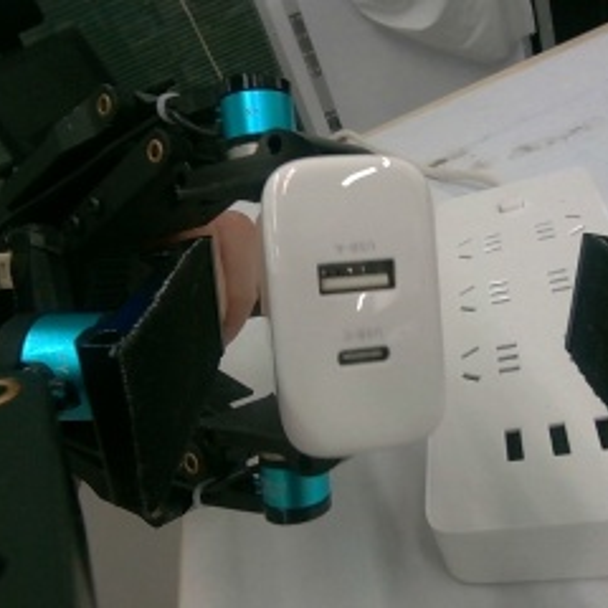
<question>To be at the charger block seen at (x=551, y=502), must the white charger go farther from the camera or closer to it?</question>
<answer>Farther.</answer>
<question>Getting the white charger to the charger block seen at (x=551, y=502) means moving it which way on screen, right or left?</question>
<answer>Right.</answer>
<question>Is the white charger more than 0.014 m wide from edge to edge? Answer yes or no.</question>
<answer>Yes.</answer>
<question>On the screen, which way vertically is the charger block seen at (x=551, y=502) from the white charger? Up or down?</question>
<answer>Down.</answer>
